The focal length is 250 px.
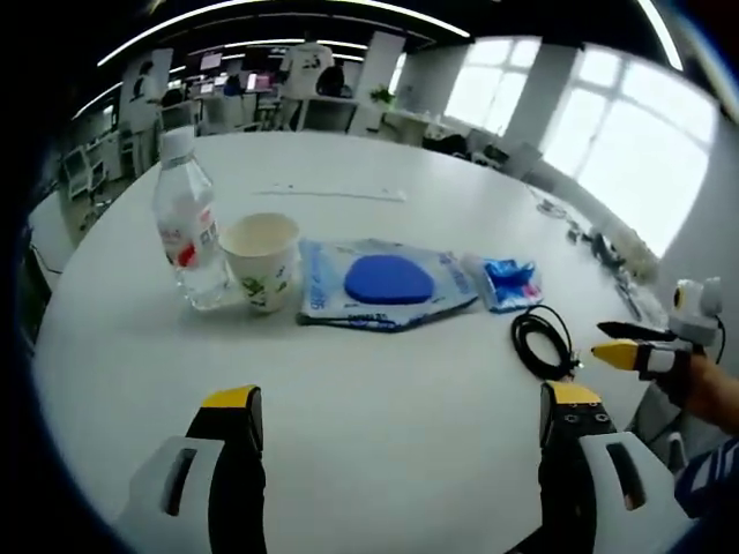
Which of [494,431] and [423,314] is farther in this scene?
[423,314]

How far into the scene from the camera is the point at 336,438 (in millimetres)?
162

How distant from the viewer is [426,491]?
143 mm

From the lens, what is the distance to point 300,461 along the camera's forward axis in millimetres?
140

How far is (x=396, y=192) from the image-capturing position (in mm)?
518

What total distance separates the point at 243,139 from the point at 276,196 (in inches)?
21.00

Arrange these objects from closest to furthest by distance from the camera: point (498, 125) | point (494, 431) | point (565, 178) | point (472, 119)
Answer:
point (494, 431)
point (565, 178)
point (498, 125)
point (472, 119)

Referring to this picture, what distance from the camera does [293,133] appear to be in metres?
0.757

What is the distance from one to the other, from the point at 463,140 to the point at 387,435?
271.4 centimetres

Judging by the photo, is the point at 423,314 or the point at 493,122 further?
the point at 493,122

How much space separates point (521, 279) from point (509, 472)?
29.4 centimetres

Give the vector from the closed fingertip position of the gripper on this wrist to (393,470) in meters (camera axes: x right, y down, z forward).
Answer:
(0.002, 0.096, 0.028)

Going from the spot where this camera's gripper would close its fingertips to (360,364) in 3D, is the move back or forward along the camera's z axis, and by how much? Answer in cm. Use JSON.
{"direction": "forward", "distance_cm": 9.2}

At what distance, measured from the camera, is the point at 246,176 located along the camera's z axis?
16.72 inches

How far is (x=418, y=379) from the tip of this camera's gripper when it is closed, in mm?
107

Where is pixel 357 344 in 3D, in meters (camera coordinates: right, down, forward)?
(-0.035, 0.058, 0.231)

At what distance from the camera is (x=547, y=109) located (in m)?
1.777

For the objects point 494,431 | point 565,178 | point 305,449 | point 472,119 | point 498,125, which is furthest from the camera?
point 472,119

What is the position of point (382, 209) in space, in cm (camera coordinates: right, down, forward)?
(-1.9, -13.9, 43.9)

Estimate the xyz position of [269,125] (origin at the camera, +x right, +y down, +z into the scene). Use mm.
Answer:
(-1389, -1790, 2059)

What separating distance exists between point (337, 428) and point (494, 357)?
19.0cm

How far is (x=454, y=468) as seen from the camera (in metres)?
0.162

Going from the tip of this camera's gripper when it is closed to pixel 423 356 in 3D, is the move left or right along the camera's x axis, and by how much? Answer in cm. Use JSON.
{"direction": "right", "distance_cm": 3.3}

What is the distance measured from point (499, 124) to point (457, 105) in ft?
3.524

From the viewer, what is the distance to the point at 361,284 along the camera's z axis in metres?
0.271

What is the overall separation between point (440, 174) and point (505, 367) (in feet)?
2.126

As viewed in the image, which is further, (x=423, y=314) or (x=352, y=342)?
(x=423, y=314)
